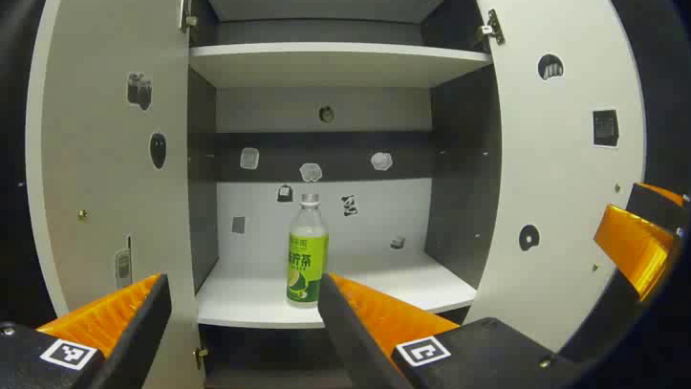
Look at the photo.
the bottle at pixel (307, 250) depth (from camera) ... 17.3 inches.
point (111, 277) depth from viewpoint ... 6.6 inches.
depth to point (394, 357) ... 3.5 inches.
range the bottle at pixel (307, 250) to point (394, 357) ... 14.1 inches.
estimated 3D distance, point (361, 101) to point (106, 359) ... 25.8 inches.
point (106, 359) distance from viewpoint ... 2.5 inches.
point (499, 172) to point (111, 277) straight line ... 19.9 inches.
